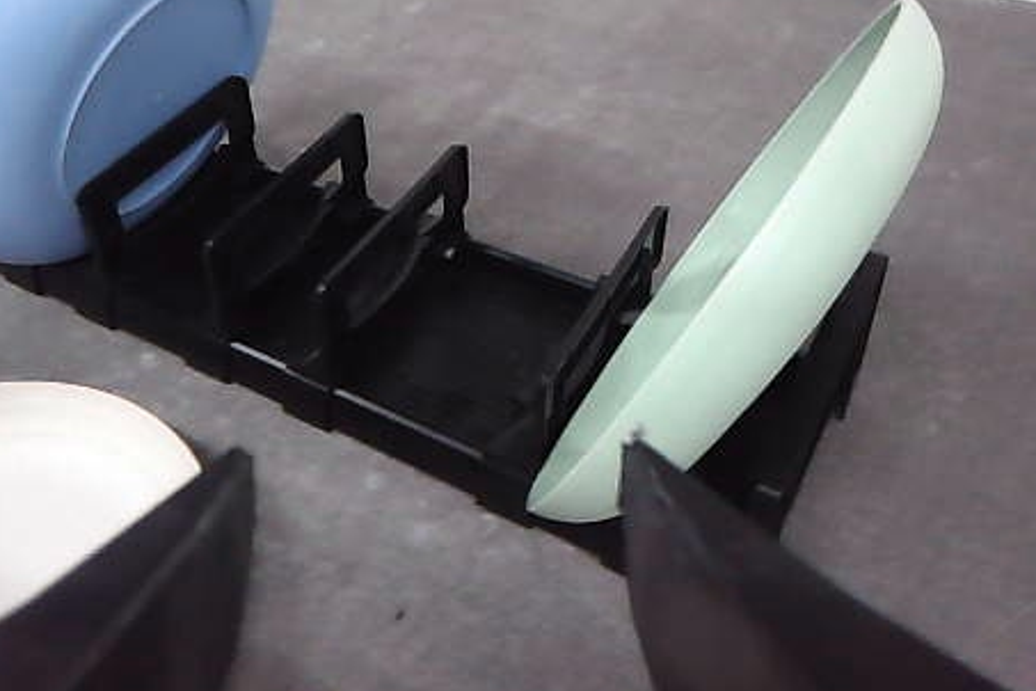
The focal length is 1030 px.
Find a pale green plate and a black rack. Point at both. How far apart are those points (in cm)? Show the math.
Pale green plate: at (776, 252), depth ≈ 24.8 cm
Black rack: at (401, 332), depth ≈ 45.9 cm
Difference in the image plane ≈ 10.5 cm
Depth difference = 45.9 - 24.8 = 21.1 cm
Straight-line distance = √(difference in the image plane² + depth difference²) = √(10.5² + 21.1²) = 23.6 cm
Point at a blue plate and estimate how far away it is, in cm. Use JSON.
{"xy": [131, 1], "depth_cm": 40.0}
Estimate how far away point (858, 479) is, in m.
0.397
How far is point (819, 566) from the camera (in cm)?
37.0
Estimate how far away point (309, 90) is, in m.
0.635
